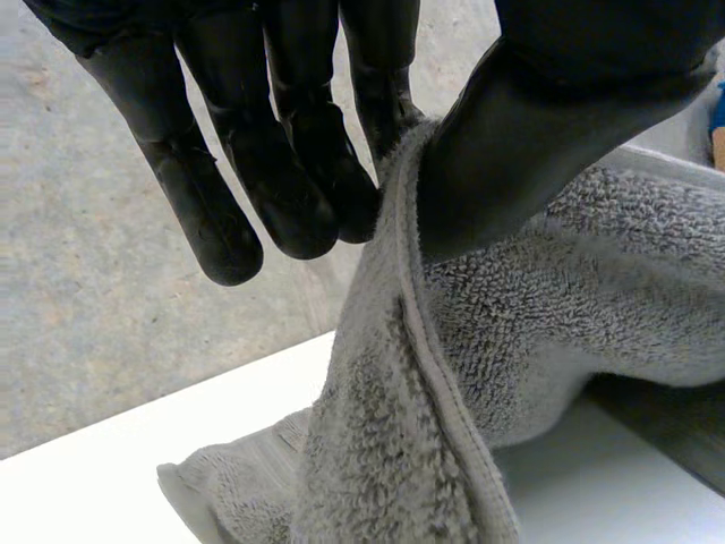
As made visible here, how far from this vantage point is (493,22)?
0.826 meters

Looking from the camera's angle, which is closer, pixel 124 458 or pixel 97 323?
pixel 124 458

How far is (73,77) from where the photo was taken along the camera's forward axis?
1.705 ft

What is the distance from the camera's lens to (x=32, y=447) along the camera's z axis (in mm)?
515

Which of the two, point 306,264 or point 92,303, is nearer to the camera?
point 92,303

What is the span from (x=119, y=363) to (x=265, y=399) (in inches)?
7.92

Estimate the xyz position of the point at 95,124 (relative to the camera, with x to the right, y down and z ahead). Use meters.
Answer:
(-0.323, -0.183, 0.532)

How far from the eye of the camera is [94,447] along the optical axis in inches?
19.10

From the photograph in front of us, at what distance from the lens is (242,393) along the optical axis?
0.539m

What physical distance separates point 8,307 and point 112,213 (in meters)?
0.153

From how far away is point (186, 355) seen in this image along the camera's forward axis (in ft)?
1.941

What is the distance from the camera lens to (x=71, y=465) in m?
0.458

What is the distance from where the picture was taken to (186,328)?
59.0 cm

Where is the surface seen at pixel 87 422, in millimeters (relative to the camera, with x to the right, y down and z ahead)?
(-338, 180, 540)

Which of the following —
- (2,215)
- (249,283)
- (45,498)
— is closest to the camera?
(45,498)

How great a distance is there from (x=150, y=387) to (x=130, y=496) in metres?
0.208

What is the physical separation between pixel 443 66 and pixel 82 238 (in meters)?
0.626
